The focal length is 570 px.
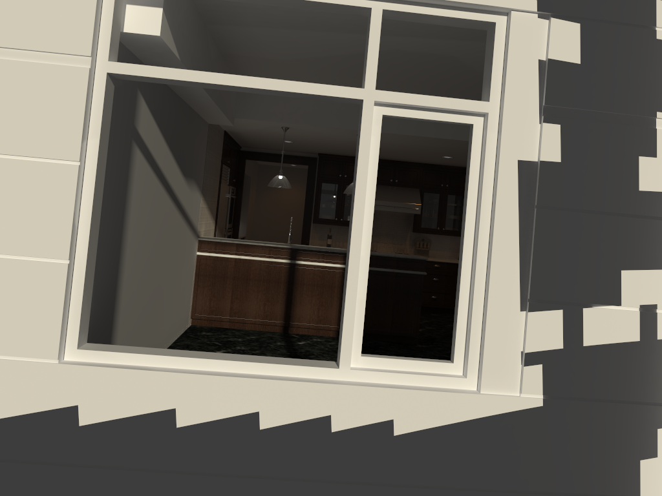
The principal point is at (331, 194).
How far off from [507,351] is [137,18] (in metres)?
2.92

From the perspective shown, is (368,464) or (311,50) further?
(311,50)

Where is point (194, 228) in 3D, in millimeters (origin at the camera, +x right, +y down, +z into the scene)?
(-1601, 401, 6682)

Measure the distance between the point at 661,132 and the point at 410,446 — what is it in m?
2.31

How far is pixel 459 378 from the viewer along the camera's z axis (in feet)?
10.7

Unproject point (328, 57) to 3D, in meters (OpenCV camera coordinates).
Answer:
(-0.02, -1.30, 5.42)

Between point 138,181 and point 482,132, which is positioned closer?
point 482,132

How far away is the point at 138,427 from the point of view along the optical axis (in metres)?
3.06

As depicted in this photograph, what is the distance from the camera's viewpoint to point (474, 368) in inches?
129

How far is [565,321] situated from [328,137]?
5.14 m

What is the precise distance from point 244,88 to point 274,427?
189 centimetres

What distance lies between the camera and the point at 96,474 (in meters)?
3.04

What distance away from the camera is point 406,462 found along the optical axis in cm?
315

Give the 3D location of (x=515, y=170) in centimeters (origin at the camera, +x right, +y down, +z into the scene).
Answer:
(106, -14, 328)

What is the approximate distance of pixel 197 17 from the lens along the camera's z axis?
441 cm

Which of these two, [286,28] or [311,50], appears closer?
[286,28]

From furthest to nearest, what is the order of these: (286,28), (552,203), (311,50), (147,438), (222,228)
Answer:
(222,228) > (311,50) > (286,28) > (552,203) > (147,438)

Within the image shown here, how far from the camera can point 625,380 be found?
3273mm

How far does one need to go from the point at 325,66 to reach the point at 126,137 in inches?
96.4

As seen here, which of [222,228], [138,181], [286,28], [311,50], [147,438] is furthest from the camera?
[222,228]

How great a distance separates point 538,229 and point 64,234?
2.62 metres

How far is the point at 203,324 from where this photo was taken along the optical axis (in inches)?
278

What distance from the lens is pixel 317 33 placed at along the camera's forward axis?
15.5 feet
